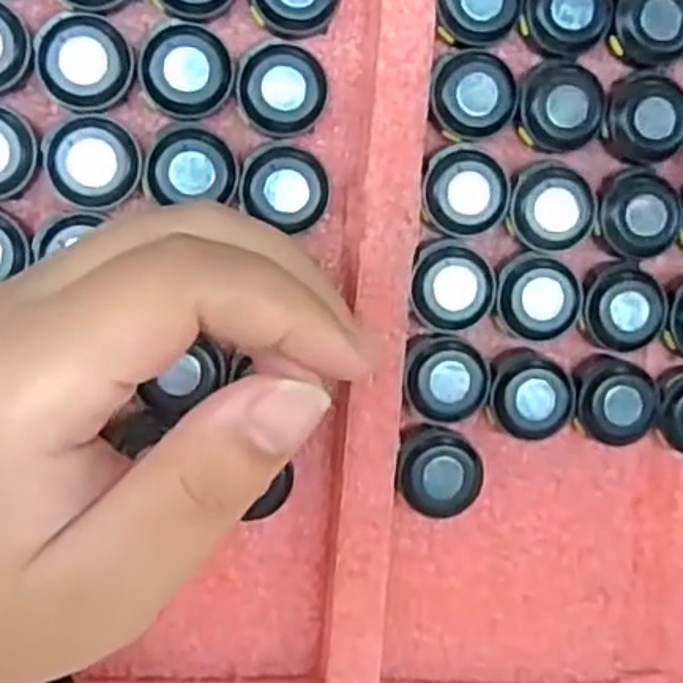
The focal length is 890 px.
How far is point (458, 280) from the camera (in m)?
0.291
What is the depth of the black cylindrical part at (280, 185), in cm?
28.7
